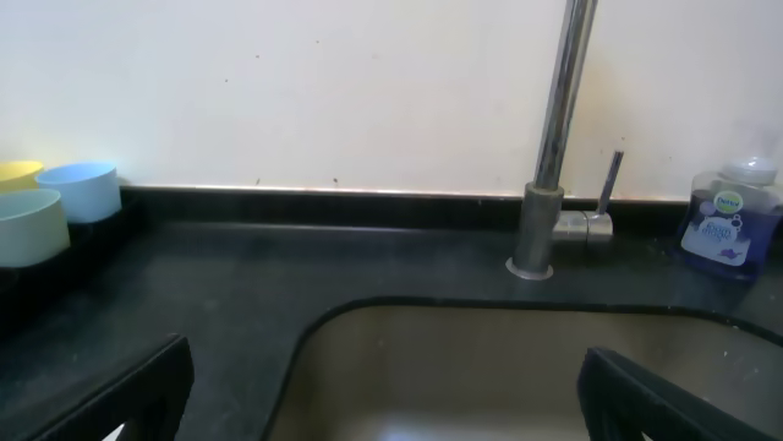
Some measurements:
The faucet located at column 553, row 146 sits on which side of the fingers, left or right?
Answer: Hmm, right.
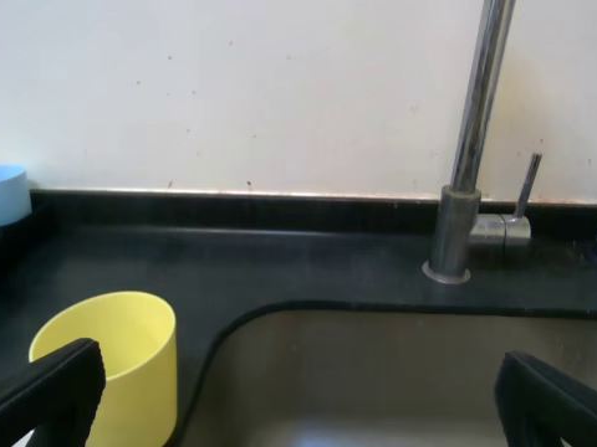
The faucet located at column 474, row 137 sits on which side of the fingers, left or right?
Answer: Hmm, right.
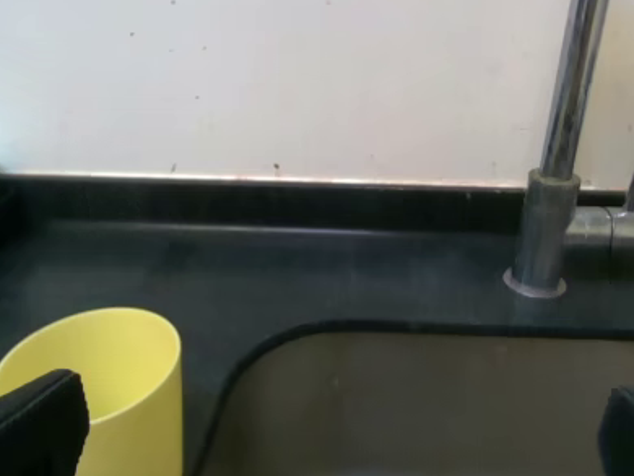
The faucet located at column 571, row 121 sits on which side of the fingers, left or right?
Answer: Hmm, right.
